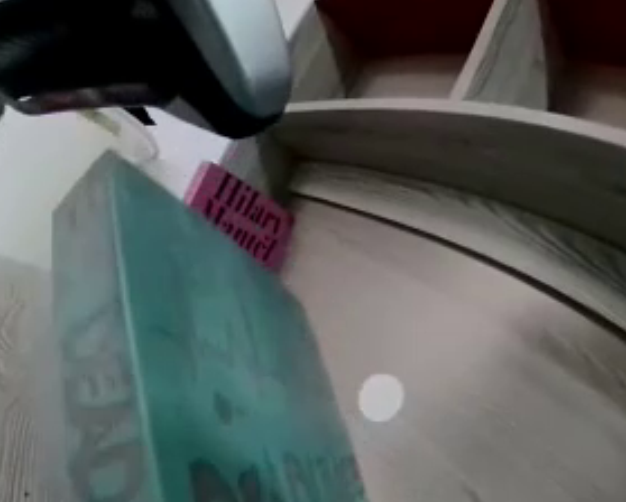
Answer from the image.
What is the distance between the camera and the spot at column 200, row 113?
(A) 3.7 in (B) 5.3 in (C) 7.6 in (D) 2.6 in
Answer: B
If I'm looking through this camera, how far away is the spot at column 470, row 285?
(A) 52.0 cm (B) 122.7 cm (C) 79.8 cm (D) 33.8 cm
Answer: D
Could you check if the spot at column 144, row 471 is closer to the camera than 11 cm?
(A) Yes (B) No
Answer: A
